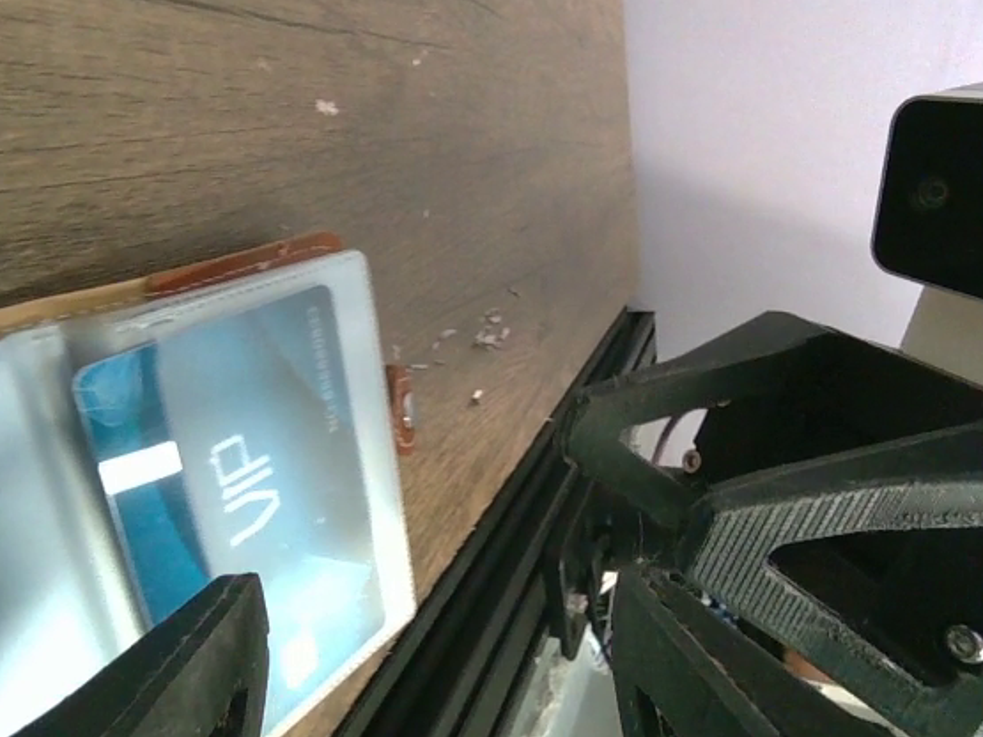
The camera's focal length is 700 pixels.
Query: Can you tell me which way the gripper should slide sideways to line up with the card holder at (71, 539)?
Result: left
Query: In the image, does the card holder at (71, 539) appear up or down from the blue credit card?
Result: down
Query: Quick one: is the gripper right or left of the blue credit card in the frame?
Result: right
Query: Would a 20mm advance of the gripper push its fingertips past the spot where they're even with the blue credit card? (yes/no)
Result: no
